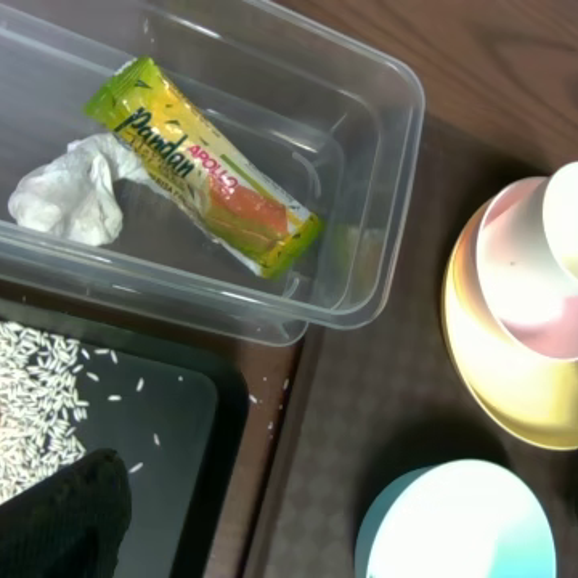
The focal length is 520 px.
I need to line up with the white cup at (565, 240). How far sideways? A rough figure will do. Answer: Approximately 0.12 metres right.
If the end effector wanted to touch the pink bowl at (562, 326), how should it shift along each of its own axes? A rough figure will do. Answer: Using the gripper's own axes, the move from the fingertips to the pink bowl at (562, 326) is 0.15 metres right, 0.11 metres down and 0.24 metres forward.
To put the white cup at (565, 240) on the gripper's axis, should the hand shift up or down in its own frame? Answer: To aim directly at the white cup at (565, 240), the end effector must shift, in its own frame, down.
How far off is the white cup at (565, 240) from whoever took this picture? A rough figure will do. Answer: 0.30 metres from the camera.
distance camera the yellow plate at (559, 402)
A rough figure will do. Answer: I'd say 0.37 metres.
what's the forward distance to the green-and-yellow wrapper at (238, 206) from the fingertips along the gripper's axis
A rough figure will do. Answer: The green-and-yellow wrapper at (238, 206) is 0.22 metres ahead.
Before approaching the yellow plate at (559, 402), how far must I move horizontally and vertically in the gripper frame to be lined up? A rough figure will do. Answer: The gripper should go 0.15 metres right and 0.16 metres down.
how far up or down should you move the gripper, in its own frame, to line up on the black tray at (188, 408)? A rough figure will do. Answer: The up/down offset of the black tray at (188, 408) from the tool axis, in the tool frame, is 0.11 metres down.
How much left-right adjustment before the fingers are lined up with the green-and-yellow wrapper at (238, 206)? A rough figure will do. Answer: My estimate is 0.06 metres left.
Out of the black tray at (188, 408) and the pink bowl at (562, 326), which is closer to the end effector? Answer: The black tray sits closer.
